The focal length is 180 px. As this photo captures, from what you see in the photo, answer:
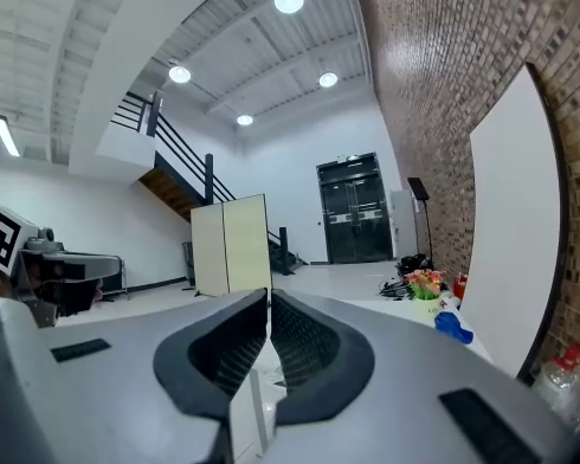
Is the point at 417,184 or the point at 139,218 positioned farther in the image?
the point at 139,218

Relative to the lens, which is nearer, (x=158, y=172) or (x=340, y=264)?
(x=158, y=172)

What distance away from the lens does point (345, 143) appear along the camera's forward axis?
5380 millimetres

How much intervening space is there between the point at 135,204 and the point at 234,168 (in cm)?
393.9

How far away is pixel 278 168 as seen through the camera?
248.97 inches

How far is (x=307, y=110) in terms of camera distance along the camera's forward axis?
5.68 meters

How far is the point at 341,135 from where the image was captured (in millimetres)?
5393

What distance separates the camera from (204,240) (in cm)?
335.1

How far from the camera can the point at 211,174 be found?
3986 millimetres

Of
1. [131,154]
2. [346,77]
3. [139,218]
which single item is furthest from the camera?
[346,77]

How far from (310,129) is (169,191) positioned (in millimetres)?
5063

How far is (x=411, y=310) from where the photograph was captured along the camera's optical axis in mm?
719

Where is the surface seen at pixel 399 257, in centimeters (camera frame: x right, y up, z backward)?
(272.4, -68.8, -420.8)

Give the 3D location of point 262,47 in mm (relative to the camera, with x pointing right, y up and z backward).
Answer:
(-622, 4933, -3272)

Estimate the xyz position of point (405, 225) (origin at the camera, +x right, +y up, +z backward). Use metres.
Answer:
(2.836, 0.090, -4.080)

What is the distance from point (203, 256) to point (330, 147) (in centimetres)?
510.7

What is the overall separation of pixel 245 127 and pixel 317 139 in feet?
10.70

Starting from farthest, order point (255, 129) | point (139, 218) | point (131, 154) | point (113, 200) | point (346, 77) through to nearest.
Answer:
point (255, 129)
point (346, 77)
point (139, 218)
point (113, 200)
point (131, 154)

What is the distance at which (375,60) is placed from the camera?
3038 mm

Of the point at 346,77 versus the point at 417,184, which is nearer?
the point at 417,184

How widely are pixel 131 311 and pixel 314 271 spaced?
4367mm

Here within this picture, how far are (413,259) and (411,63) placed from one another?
330.5 centimetres

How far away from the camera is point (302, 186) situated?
604.5cm
